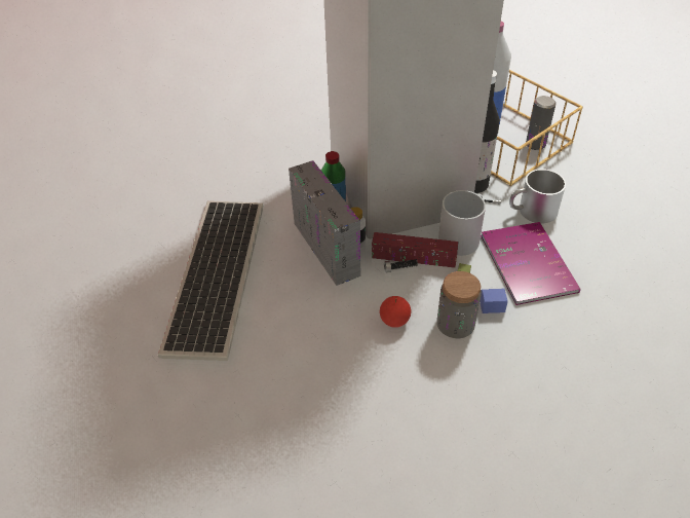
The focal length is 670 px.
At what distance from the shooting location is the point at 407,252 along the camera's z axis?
1.410 metres

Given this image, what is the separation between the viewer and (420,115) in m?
1.283

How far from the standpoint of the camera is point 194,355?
126.3 centimetres

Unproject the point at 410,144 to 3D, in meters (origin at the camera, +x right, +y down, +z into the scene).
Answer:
(0.131, -0.229, 1.326)

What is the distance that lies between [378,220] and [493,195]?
317mm

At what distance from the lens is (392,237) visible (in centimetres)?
142.0

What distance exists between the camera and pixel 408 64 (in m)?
1.193

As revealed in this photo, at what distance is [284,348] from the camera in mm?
1284

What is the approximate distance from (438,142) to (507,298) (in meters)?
0.350

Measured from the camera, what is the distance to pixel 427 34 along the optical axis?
3.813 ft

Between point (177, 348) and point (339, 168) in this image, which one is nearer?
point (177, 348)

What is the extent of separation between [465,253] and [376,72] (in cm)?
45.7

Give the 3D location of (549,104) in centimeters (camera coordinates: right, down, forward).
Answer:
(50.2, -37.9, 160.4)

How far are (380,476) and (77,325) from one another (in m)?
0.668

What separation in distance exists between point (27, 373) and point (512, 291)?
944 millimetres

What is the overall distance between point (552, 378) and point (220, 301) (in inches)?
26.10

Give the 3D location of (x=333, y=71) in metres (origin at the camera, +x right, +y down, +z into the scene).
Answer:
(-0.024, -0.402, 1.431)

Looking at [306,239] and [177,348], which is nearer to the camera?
[177,348]

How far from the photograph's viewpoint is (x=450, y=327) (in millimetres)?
1263

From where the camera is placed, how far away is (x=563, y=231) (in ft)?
4.879
